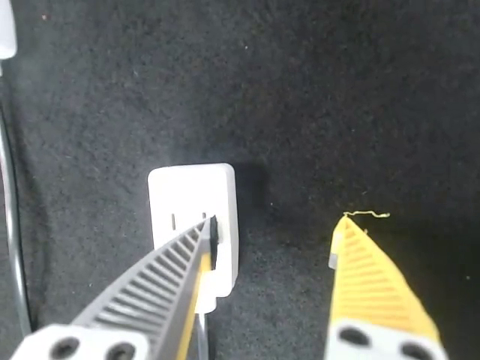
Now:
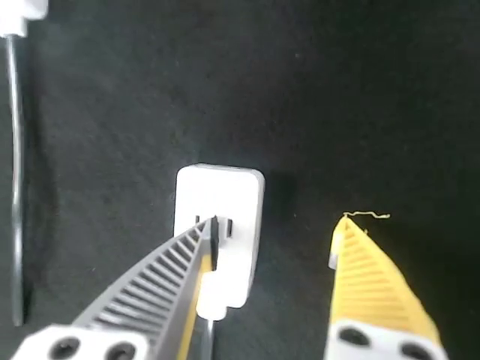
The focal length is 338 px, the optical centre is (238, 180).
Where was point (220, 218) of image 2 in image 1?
[193, 216]
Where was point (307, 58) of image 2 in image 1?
[256, 45]
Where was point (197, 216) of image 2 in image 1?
[172, 214]
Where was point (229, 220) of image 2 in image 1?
[203, 214]
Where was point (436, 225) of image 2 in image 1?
[416, 191]
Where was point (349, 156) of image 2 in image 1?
[314, 135]
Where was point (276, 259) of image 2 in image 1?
[260, 251]
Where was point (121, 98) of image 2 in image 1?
[91, 116]
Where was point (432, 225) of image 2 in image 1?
[411, 192]
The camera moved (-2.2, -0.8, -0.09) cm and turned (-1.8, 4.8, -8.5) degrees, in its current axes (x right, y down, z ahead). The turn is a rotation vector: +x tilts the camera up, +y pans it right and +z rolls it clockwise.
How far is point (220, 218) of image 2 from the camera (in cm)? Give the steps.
Same point in image 1: (193, 216)
Lens distortion: small
Corrected for the turn = (193, 216) rotated by (1.8, -4.8, 8.5) degrees = (160, 197)
Disparity in x = 160 - 220 = -60 px
Pixels from centre = 160 - 238 = -78 px
Depth = (focal length * move right - pixels from centre * move ahead) / disparity = (338 * (-2.2) - (-78) * (-0.09)) / (-60) = (-743.6 - 7.02) / (-60) = -750.62 / (-60) = 12.5 cm
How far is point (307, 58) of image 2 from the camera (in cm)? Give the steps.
Same point in image 1: (256, 45)
Lens distortion: small
Corrected for the turn = (256, 45) rotated by (1.8, -4.8, 8.5) degrees = (249, 35)
Disparity in x = 249 - 307 = -58 px
Pixels from centre = 249 - 238 = 11 px
Depth = (focal length * move right - pixels from centre * move ahead) / disparity = (338 * (-2.2) - 11 * (-0.09)) / (-58) = (-743.6 - (-0.99)) / (-58) = -742.61 / (-58) = 12.8 cm
